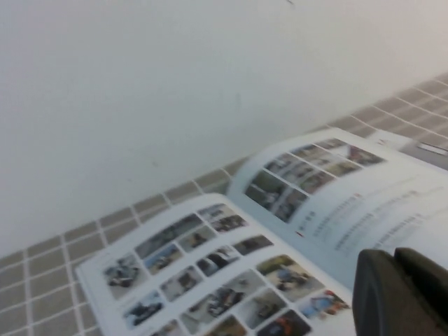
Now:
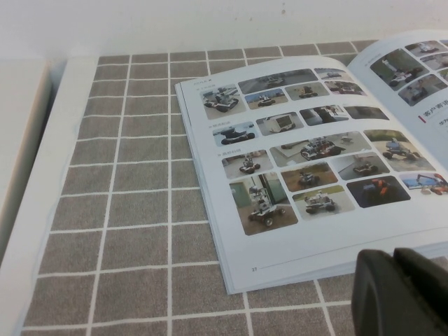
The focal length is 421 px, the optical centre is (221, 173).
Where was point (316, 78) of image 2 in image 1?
[201, 222]
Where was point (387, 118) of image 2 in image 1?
[272, 243]
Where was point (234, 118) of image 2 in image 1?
[139, 291]
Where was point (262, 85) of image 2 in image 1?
[156, 244]
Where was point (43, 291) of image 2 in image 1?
out of view
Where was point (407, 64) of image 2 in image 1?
[271, 184]
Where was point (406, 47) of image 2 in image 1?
[265, 166]
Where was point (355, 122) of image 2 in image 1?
[246, 258]
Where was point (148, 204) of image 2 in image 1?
out of view
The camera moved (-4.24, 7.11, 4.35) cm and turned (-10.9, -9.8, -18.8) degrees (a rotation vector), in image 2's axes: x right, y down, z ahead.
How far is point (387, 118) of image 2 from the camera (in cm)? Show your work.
Match in image 1: (272, 243)
Lens distortion: small
Corrected for the turn = (272, 243) rotated by (10.9, 9.8, 18.8) degrees = (332, 189)
Disparity in y = 189 − 118 = 71 px
Pixels from centre = 189 − 173 = 16 px
Depth = (focal length × move down − pixels from centre × move ahead) ÷ disparity = (421 × 7.11 − 16 × 4.35) ÷ 71 = (2993.31 − 69.6) ÷ 71 = 2923.71 ÷ 71 = 41.2 cm
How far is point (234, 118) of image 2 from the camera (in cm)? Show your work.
Match in image 1: (139, 291)
Lens distortion: small
Corrected for the turn = (139, 291) rotated by (10.9, 9.8, 18.8) degrees = (193, 188)
Disparity in y = 188 − 118 = 70 px
Pixels from centre = 188 − 173 = 15 px
Depth = (focal length × move down − pixels from centre × move ahead) ÷ disparity = (421 × 7.11 − 15 × 4.35) ÷ 70 = (2993.31 − 65.25) ÷ 70 = 2928.06 ÷ 70 = 41.8 cm
